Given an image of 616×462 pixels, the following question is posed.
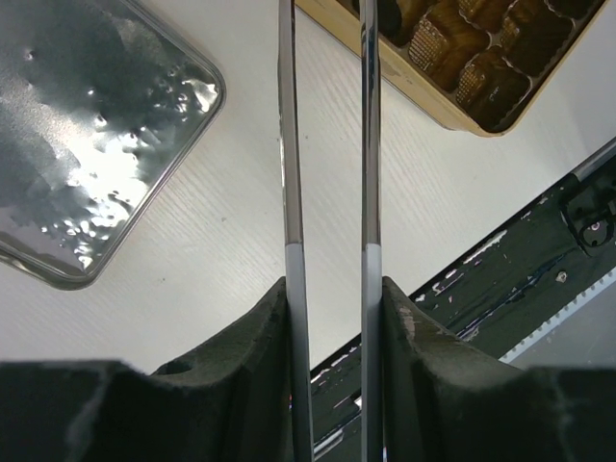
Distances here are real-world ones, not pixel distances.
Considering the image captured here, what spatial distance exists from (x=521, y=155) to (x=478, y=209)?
5.6 cm

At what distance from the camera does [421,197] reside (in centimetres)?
33.0

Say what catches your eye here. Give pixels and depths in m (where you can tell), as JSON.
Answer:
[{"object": "long tweezers", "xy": [370, 144]}, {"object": "tin", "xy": [466, 71], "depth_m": 0.281}]

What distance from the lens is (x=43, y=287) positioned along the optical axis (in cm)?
30.7

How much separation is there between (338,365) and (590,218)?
0.854 ft

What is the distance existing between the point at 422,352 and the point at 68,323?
31.3 centimetres

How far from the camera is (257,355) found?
81 millimetres

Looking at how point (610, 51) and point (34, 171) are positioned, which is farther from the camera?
point (610, 51)

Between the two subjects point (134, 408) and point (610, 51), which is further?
point (610, 51)

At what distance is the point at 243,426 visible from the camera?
6.3 cm

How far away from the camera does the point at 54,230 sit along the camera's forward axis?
0.961 feet

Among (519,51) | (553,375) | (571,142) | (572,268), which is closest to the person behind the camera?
(553,375)

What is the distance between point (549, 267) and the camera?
36.8 centimetres

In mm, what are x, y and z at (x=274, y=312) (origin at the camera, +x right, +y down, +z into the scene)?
(-8, 21, 108)

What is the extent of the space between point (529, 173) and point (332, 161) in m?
0.172

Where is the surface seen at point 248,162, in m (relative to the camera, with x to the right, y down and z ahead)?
(-0.041, -0.049, 0.301)

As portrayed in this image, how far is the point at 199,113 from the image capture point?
28.3 cm

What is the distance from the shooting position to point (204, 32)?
0.271m
